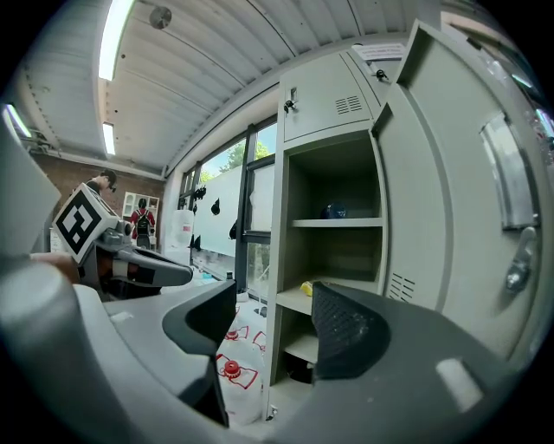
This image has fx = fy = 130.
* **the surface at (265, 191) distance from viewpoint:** 5 feet
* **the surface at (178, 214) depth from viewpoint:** 4 feet
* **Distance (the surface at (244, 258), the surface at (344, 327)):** 5 feet
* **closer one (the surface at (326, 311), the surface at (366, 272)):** the surface at (326, 311)
